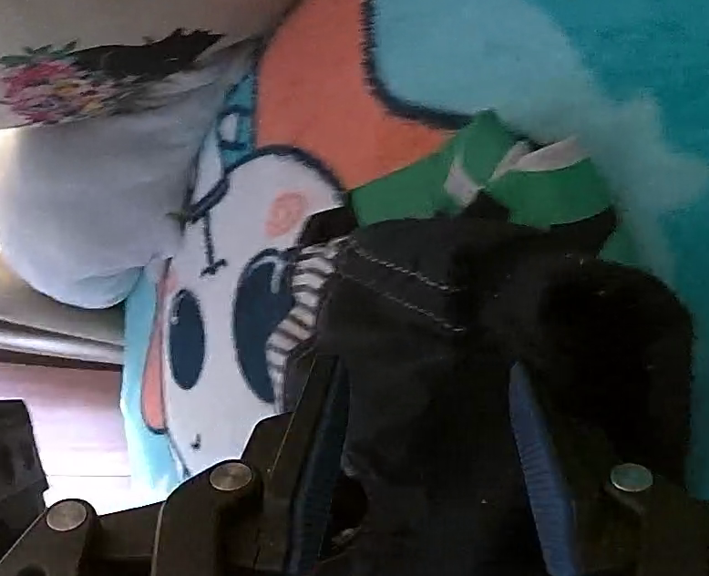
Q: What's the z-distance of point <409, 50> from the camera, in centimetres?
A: 22.5 cm
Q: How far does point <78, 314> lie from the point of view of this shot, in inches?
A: 27.9 in
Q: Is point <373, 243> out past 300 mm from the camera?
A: no
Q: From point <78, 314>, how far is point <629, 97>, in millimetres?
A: 738 mm
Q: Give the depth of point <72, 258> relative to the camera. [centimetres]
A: 50.9 cm
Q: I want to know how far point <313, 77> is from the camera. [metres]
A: 0.295 m
